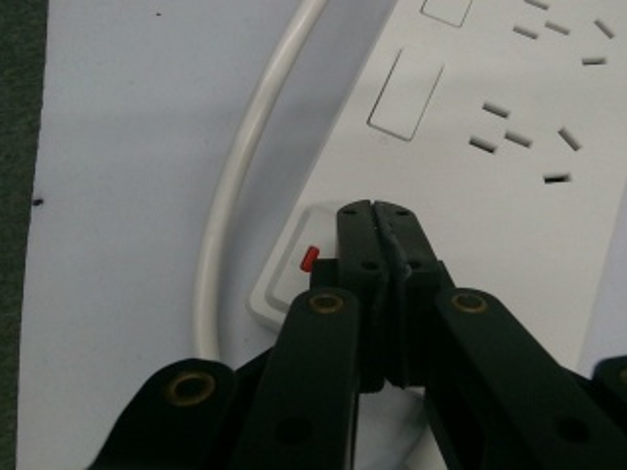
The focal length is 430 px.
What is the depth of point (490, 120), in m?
0.124
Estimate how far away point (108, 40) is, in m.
0.153
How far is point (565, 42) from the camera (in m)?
0.133
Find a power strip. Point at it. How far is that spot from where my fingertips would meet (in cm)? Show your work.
Where the fingertips would meet: pixel (380, 242), depth ≈ 11.2 cm
Power strip: pixel (482, 136), depth ≈ 12.3 cm
Ahead = object depth - fingertip depth = 12.3 - 11.2 = 1.1 cm
Right of the fingertips ≈ 3.1 cm
Down from the fingertips ≈ -3.1 cm
Straight-line distance = sqrt(ahead^2 + right^2 + down^2) = sqrt(1.1^2 + 3.1^2 + (-3.1)^2) = 4.5 cm
